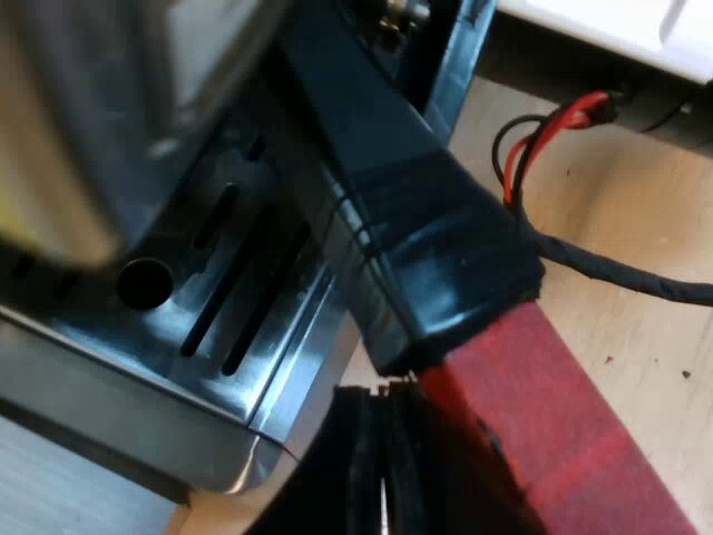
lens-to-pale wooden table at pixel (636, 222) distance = 34.6 cm
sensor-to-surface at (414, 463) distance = 8.8 cm
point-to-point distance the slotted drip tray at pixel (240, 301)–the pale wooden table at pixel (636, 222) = 21.6 cm
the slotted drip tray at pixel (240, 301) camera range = 23.4 cm
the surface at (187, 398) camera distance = 22.1 cm
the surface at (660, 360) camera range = 32.3 cm
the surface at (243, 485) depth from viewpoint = 22.0 cm
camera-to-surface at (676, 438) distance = 30.9 cm
